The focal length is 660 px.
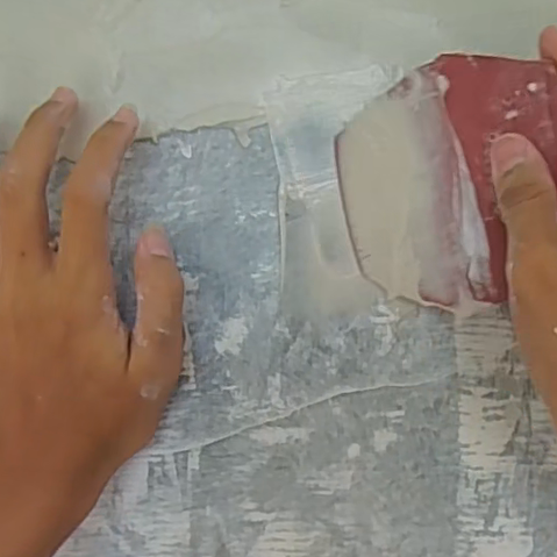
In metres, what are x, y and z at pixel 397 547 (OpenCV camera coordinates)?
(0.055, 0.125, 0.303)

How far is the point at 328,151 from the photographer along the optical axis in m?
0.290

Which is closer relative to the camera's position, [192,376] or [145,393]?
[145,393]

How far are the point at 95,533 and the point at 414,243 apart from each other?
19.5 cm

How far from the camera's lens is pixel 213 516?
0.305m

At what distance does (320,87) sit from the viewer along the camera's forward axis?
0.288 m

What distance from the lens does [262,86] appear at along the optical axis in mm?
290

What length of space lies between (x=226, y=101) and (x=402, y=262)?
0.104 metres

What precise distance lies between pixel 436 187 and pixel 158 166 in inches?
4.76

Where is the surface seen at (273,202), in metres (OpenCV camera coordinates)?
(-0.002, -0.034, 0.294)

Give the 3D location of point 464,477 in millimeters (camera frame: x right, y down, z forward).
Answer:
(86, 92, 300)

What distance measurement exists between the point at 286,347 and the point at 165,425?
0.065m

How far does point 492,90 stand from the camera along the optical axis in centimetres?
25.1

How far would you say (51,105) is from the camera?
270 millimetres

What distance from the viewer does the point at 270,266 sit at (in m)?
0.296

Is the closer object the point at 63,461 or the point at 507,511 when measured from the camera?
the point at 63,461

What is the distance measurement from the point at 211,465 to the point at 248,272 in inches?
3.55

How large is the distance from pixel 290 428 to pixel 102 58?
0.183 m

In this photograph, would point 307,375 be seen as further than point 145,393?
Yes

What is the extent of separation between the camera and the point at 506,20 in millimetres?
285

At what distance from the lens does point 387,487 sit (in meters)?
0.302
